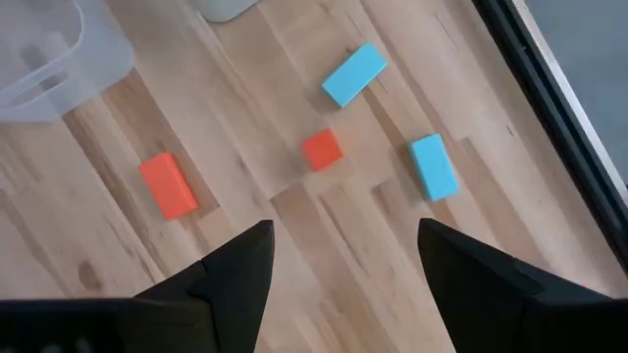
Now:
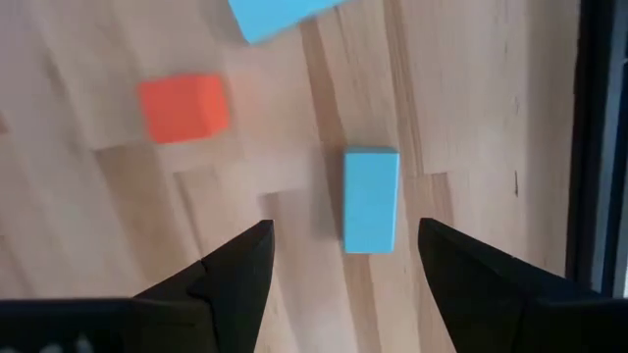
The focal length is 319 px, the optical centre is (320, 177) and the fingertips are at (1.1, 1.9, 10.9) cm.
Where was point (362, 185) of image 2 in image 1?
[426, 156]
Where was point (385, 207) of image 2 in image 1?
[443, 163]
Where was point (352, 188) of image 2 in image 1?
[422, 160]
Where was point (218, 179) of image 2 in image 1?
[343, 190]
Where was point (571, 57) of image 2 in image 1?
[496, 49]
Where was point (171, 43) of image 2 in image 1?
[298, 124]
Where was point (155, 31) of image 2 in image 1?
[289, 121]
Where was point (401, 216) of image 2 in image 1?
[453, 168]
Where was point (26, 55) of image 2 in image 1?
[225, 158]
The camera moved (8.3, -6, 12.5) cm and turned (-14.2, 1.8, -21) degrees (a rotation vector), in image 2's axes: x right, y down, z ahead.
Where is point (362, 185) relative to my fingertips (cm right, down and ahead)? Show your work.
Same point in image 1: (426, 156)
Lens distortion: small
Without the rotation = (426, 156) rotated by (14.2, -1.8, 21) degrees = (433, 116)
Parallax in x = 433 - 362 = 71 px
Pixels from centre = 433 - 320 = 113 px
Depth = (focal length * move right - pixels from centre * move ahead) / parallax = (319 * 8.3 - 113 * 12.5) / 71 = (2647.7 - 1412.5) / 71 = 1235.2 / 71 = 17.4 cm
Right of the camera = (x - centre x) * depth / focal length = (362 - 320) * 17.4 / 319 = 2.3 cm
Down from the camera = (y - centre y) * depth / focal length = (185 - 177) * 17.4 / 319 = 0.4 cm
Offset = (right, down, depth) - fingertips = (2.3, 0.4, 17.4) - (1.1, 1.9, 10.9) = (1.2, -1.5, 6.5) cm
Between the fingers? no
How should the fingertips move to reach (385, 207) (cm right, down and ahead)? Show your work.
Same point in image 1: (443, 163)
Lens distortion: small
Without the rotation = (443, 163) rotated by (14.2, -1.8, 21) degrees = (446, 129)
Parallax in y = 129 - 207 = -78 px
Pixels from centre = 129 - 177 = -48 px
Depth = (focal length * move down - pixels from centre * move ahead) / parallax = (319 * (-6) - (-48) * 12.5) / (-78) = (-1914 - (-600)) / (-78) = -1314 / (-78) = 16.8 cm
Right of the camera = (x - centre x) * depth / focal length = (385 - 320) * 16.8 / 319 = 3.4 cm
Down from the camera = (y - centre y) * depth / focal length = (207 - 177) * 16.8 / 319 = 1.6 cm
Offset = (right, down, depth) - fingertips = (3.4, 1.6, 16.8) - (1.1, 1.9, 10.9) = (2.3, -0.3, 5.9) cm
Between the fingers? no
